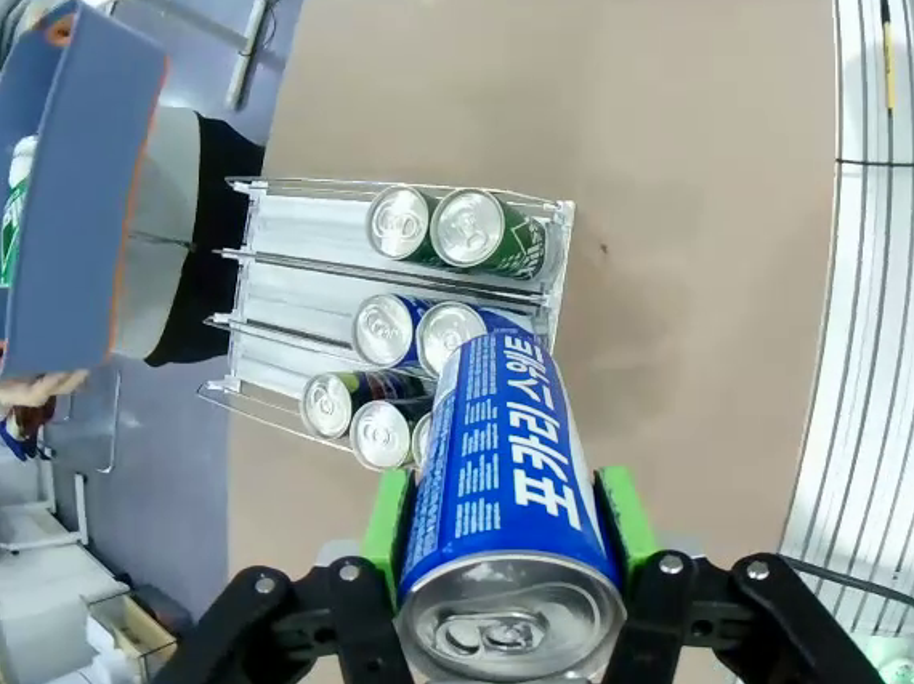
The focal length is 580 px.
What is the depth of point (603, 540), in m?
0.12
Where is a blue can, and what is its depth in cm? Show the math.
Pixel: (384, 332)
Edges: (382, 365), (396, 294)
Apparent span = sqrt((396 - 382)^2 + (365 - 294)^2) = 72 px
Real span ≈ 4.9 cm
Distance from the camera = focal length * real span / apparent span = 580 * 4.9 / 72 = 39.5 cm
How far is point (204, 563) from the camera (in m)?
1.85
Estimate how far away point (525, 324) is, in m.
0.47
